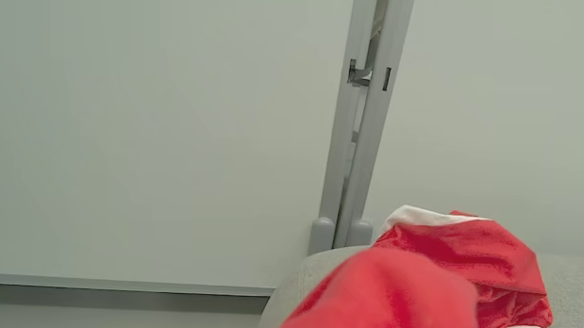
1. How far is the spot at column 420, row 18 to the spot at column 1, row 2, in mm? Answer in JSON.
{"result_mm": 555}
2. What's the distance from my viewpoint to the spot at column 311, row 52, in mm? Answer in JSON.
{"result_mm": 712}
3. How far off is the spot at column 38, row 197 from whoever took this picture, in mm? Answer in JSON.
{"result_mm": 778}
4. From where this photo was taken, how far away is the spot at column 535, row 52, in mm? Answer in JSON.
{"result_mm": 714}
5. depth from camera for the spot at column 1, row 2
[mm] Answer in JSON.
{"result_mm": 677}
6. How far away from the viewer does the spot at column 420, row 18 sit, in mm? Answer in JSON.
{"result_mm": 697}
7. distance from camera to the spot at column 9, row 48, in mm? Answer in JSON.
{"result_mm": 698}
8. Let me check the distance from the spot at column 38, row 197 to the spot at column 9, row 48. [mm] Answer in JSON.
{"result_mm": 220}
